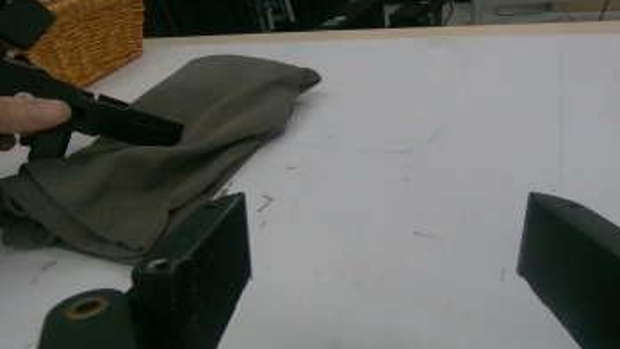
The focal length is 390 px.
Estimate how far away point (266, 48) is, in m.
0.45
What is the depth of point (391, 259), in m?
0.18
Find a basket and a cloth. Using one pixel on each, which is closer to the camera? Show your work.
Basket: pixel (91, 24), depth ≈ 43.6 cm
Cloth: pixel (159, 161), depth ≈ 25.0 cm
Depths: 25.0 < 43.6
Answer: cloth
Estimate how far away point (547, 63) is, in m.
0.31
